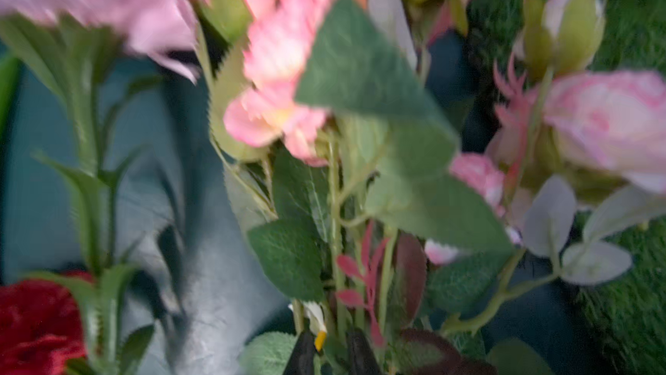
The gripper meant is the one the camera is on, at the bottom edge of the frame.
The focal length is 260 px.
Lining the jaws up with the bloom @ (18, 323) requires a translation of 4.4 inches left and 0.4 inches up.
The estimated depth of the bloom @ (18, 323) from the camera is 3.7 inches.
